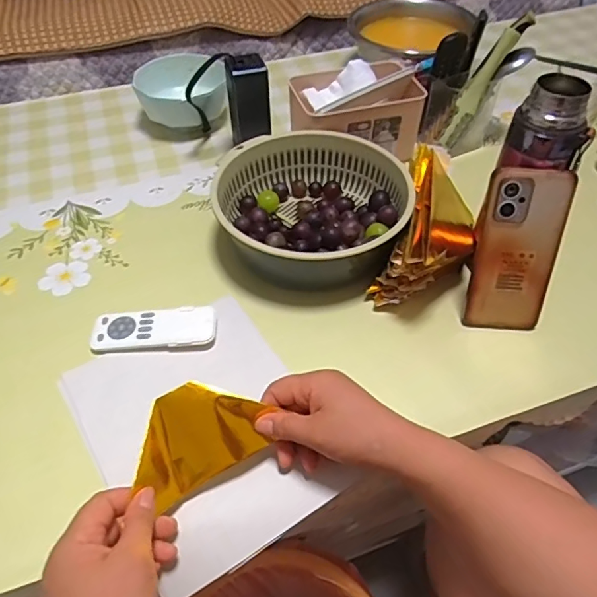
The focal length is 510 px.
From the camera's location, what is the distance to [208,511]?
1.365ft

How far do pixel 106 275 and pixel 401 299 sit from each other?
34.2 centimetres

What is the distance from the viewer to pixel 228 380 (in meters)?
0.509

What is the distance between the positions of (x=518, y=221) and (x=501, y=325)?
0.112 meters

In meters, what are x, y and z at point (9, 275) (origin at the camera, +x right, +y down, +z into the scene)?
(-0.340, -0.028, 0.596)

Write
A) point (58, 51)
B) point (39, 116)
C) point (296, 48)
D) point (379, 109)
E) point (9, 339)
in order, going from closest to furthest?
point (9, 339) < point (379, 109) < point (39, 116) < point (58, 51) < point (296, 48)

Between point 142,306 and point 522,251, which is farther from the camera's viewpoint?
point 142,306

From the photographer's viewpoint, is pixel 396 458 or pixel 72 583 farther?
pixel 396 458

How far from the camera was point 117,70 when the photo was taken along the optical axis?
1252mm

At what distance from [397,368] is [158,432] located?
24.5 centimetres

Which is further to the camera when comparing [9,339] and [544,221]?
[9,339]

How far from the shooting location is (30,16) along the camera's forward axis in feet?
4.201

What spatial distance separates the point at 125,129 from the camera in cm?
79.2

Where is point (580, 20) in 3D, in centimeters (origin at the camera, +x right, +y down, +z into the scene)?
(58.4, -57.6, 105.1)

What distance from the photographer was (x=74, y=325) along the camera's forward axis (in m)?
0.543

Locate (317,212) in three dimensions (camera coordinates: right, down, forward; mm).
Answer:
(24, -104, 619)

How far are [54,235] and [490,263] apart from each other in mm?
517

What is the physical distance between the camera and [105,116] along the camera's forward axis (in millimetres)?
824

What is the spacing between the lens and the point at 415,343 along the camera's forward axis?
529 mm

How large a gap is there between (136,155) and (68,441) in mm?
450

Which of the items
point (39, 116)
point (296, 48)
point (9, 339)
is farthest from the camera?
point (296, 48)

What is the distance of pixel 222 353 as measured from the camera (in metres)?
0.523
